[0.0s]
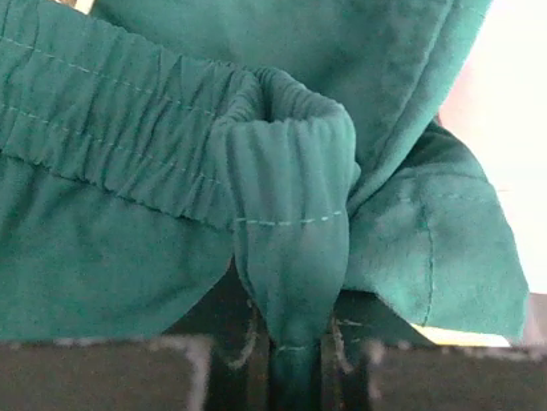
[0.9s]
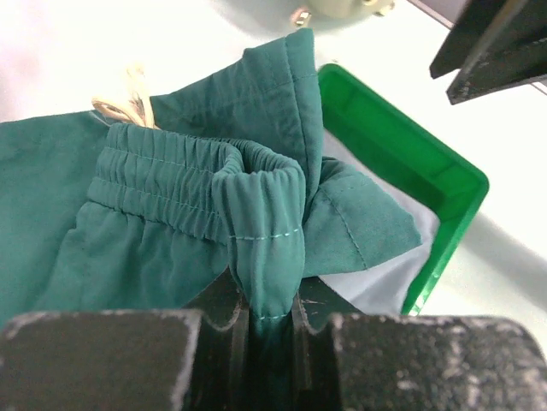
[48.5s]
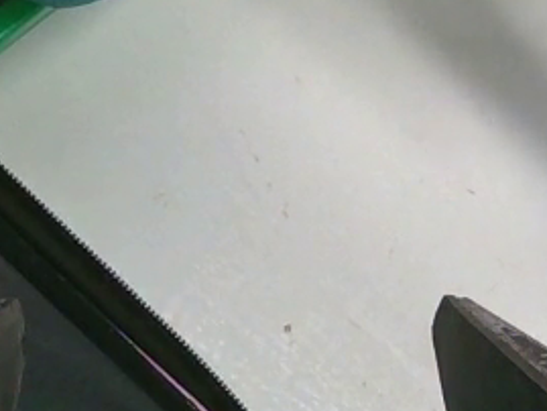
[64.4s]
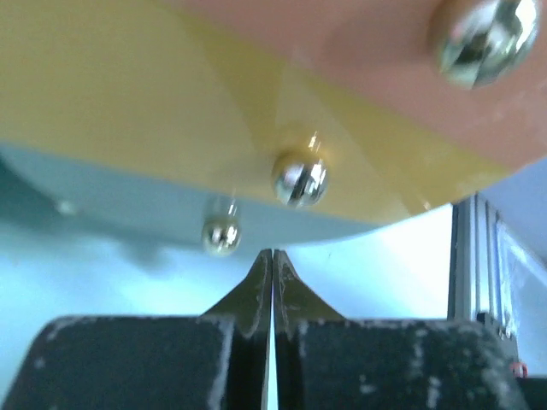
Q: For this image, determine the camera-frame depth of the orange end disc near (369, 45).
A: 3.3 inches
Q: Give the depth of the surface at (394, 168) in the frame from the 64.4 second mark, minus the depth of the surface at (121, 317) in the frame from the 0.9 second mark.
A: 4.2 inches
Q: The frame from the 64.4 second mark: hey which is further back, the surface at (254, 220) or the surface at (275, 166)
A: the surface at (254, 220)
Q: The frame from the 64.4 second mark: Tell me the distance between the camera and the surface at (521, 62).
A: 2.9 inches
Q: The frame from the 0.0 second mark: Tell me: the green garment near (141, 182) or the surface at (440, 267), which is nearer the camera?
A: the surface at (440, 267)
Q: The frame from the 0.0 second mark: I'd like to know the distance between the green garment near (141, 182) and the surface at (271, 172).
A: 3.5 inches
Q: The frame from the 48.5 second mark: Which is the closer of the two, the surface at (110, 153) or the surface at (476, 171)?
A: the surface at (110, 153)
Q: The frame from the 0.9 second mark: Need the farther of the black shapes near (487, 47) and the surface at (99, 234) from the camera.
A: the black shapes near (487, 47)
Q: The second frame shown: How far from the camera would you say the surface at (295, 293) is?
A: 3.5 inches
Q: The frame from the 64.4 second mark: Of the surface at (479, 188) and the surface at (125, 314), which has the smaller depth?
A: the surface at (479, 188)
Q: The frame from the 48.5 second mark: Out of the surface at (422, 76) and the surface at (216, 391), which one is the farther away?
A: the surface at (422, 76)
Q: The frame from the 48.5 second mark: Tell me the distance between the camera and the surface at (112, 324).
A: 8.8 inches
